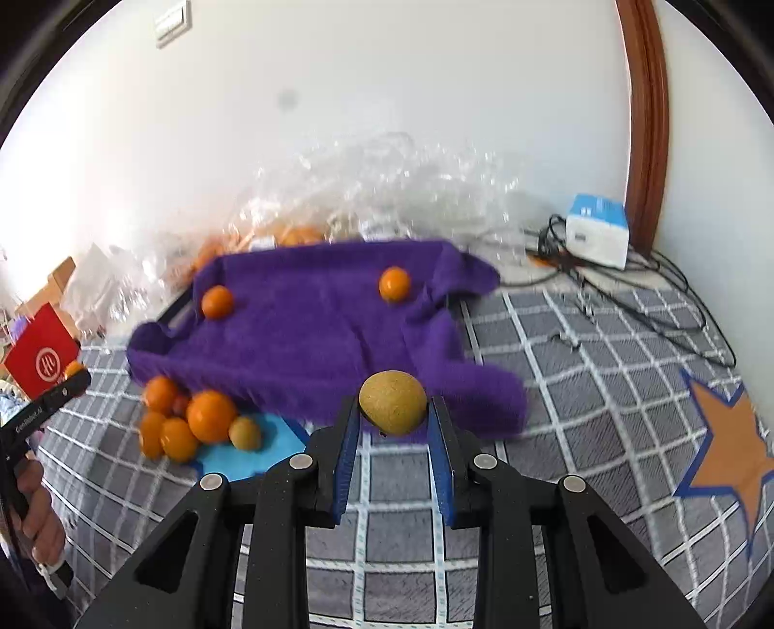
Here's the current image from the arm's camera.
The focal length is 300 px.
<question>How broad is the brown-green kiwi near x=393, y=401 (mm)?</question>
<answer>That'd be about 27 mm.</answer>
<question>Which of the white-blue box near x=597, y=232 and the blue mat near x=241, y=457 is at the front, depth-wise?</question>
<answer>The blue mat, it seems.</answer>
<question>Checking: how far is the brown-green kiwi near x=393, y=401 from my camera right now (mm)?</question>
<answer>I'd say 110 mm.</answer>
